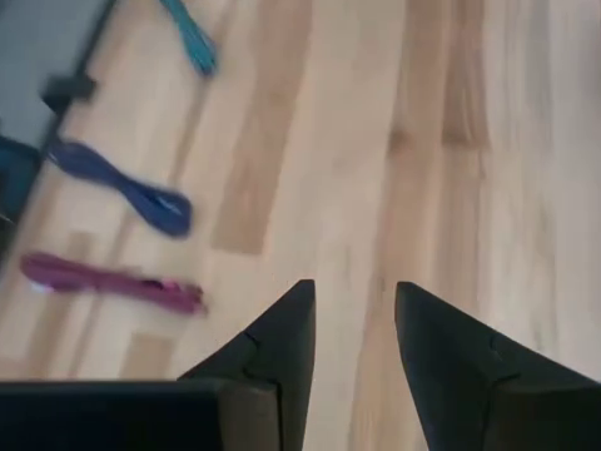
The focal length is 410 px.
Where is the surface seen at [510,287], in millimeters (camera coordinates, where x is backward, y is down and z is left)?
(-285, 45, -151)

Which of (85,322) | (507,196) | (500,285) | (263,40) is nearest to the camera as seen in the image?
(500,285)

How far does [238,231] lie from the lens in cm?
33.7

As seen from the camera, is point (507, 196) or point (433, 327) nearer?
point (433, 327)

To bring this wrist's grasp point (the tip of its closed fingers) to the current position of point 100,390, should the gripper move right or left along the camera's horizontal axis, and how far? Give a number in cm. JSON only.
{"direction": "left", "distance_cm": 3.3}

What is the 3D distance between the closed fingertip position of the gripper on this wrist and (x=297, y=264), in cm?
21.1

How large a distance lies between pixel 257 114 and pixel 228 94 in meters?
0.039

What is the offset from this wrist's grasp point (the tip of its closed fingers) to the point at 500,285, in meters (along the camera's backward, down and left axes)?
(-0.178, 0.024, -0.129)

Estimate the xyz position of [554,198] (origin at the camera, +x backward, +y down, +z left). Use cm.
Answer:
(-30.2, -2.1, -19.5)

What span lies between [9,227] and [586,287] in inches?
18.82

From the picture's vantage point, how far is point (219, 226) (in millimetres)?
342

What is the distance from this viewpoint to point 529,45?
1.162 feet

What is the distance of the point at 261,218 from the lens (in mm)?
338

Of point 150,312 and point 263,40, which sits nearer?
point 150,312

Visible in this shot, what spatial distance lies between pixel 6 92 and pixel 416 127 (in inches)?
16.71

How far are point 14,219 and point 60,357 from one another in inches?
5.57

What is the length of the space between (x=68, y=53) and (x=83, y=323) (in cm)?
29.7

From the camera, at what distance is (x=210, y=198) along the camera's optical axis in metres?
0.353

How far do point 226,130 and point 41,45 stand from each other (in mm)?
256

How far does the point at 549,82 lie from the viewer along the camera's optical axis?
338 mm

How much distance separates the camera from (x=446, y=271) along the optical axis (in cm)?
29.7

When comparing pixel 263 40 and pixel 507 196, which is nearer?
pixel 507 196

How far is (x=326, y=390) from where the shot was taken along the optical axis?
0.283m

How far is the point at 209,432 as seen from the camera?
0.119 ft

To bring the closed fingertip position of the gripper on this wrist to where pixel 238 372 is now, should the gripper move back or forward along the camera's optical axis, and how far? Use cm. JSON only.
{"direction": "back", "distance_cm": 4.8}

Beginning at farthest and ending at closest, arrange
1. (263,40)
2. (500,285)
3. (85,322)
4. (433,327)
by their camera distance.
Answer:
(263,40), (85,322), (500,285), (433,327)

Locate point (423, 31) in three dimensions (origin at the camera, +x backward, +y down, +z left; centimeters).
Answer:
(-37.9, -18.4, -11.7)
